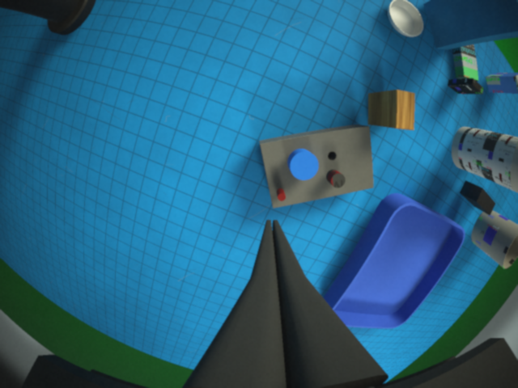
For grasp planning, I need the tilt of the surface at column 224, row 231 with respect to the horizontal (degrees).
0
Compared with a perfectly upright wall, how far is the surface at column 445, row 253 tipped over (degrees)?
1
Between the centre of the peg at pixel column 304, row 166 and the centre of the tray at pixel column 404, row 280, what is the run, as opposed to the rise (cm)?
24.4
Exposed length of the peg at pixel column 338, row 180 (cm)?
1.7
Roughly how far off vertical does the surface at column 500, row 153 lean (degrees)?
0
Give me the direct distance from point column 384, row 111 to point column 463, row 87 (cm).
15.4
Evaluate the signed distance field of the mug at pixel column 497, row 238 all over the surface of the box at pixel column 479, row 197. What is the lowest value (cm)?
3.6
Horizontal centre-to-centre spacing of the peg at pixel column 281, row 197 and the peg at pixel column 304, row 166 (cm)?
3.7
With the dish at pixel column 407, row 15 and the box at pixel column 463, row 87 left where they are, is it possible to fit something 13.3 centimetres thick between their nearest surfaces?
no
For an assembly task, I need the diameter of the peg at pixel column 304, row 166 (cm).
2.7
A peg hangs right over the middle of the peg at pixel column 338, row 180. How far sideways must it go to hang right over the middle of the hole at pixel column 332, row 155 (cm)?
2.1
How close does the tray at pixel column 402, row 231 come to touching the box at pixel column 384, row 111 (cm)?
9.1
